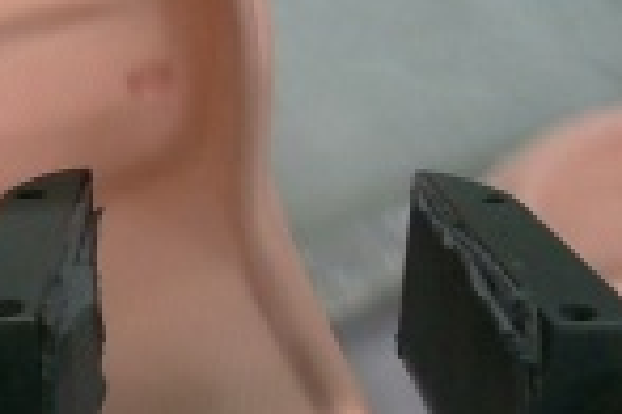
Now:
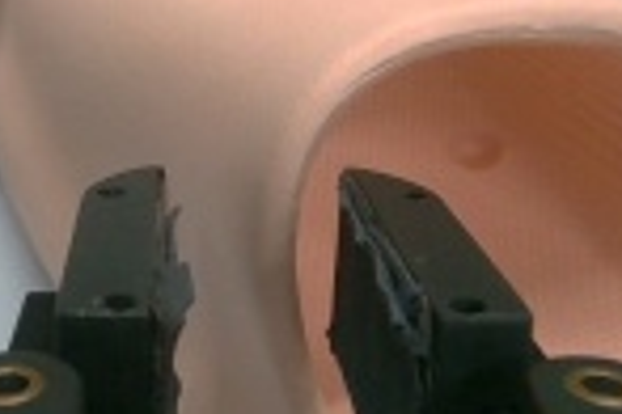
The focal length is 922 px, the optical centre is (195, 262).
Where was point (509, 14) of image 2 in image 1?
out of view
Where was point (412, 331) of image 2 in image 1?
on the gripper
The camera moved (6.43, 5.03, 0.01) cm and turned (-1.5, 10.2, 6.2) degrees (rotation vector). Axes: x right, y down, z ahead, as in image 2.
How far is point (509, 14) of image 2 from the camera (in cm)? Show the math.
Same point in image 1: out of view, so can't triangulate
Depth ≈ 9.4 cm
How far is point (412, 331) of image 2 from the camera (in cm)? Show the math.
Same point in image 1: it moves with the camera, so can't triangulate
Depth ≈ 8.3 cm
